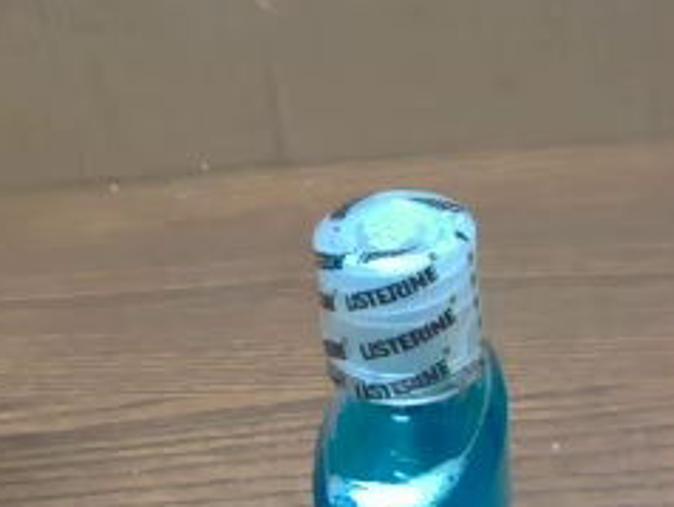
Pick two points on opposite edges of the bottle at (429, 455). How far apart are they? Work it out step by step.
Real span ≈ 3.5 cm
Edge pixels: (316, 461), (505, 451)
Span in the image = sqrt((505 - 316)^2 + (461 - 451)^2) = 189 px
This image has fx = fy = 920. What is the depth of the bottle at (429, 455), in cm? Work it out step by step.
Depth = focal length * real span / span in the image = 920 * 3.5 / 189 = 17.0 cm
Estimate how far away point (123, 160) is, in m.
0.65
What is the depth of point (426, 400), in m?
0.16
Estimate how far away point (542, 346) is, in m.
0.41
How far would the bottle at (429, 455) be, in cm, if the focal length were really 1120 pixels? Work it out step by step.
Depth = focal length * real span / span in the image = 1120 * 3.5 / 189 = 20.7 cm
